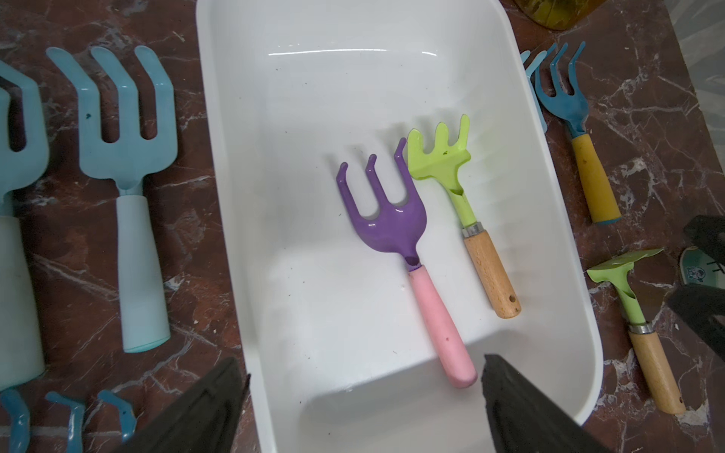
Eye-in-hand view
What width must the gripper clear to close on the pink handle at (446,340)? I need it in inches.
0.9 in

